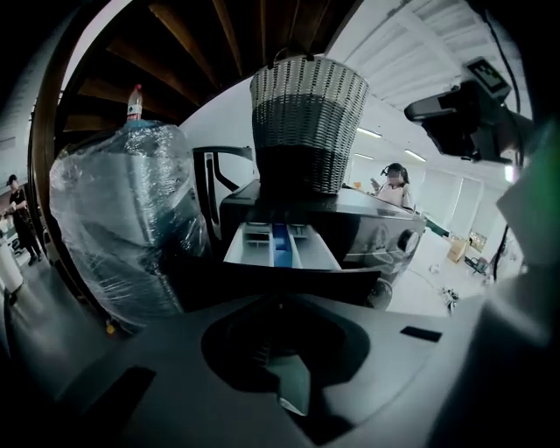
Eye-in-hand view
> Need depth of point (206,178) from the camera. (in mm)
996 mm
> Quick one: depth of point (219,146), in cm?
95.2 cm
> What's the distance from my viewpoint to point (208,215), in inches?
43.3 in
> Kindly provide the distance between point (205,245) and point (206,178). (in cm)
60.9 cm
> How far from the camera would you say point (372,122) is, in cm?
248.4 cm
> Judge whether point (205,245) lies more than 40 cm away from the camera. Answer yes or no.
Yes
